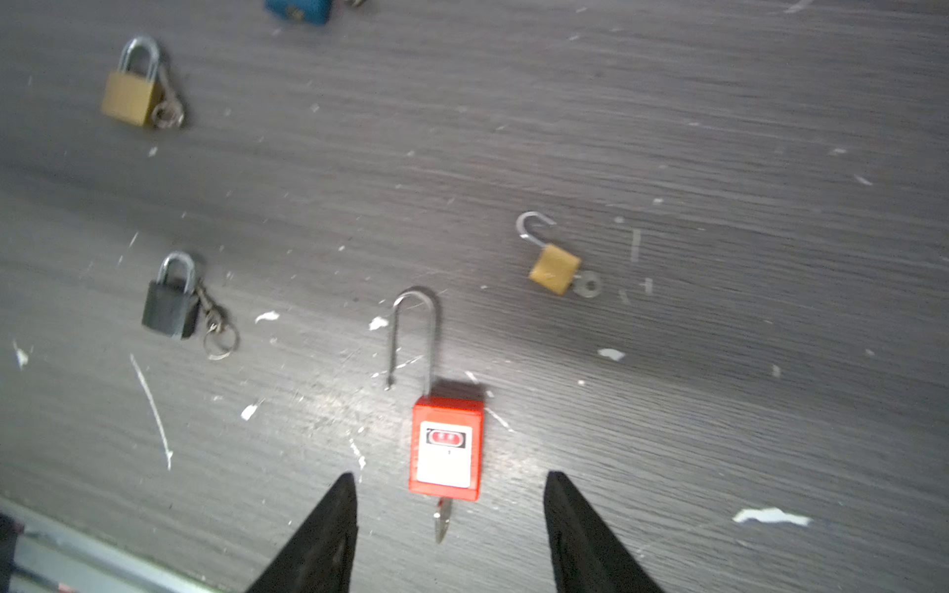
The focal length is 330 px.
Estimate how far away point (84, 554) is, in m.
0.241
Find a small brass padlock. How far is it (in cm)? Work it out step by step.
Location: (555, 273)
Opposite edges: (529, 279), (564, 250)
Size in the image = √((564 - 529)² + (279 - 250)²) = 45 px
Real size ≈ 2.4 cm
Depth = focal length × real size / size in the image = 330 × 2.4 / 45 = 17.6 cm
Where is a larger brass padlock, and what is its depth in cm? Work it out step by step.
Location: (133, 91)
Opposite edges: (124, 121), (151, 37)
Size in the image = √((151 - 124)² + (121 - 37)²) = 88 px
Real size ≈ 5.6 cm
Depth = focal length × real size / size in the image = 330 × 5.6 / 88 = 21.0 cm
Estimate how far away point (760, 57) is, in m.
0.172
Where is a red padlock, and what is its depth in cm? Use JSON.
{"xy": [446, 418], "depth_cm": 18.0}
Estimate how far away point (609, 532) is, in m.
0.069
